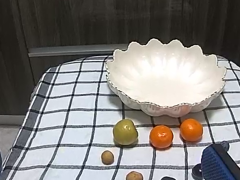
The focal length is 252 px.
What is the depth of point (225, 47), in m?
0.915
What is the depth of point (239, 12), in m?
0.832
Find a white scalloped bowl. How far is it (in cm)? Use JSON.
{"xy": [164, 81], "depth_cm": 62.8}
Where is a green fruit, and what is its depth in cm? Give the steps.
Pixel: (125, 131)
Endpoints: (125, 118), (125, 146)
Apparent span = 146 - 118 = 28 px
Physical span: about 5.2 cm
Distance = focal length * physical span / apparent span = 252 * 5.2 / 28 = 46.8 cm
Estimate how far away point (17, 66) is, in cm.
100.5
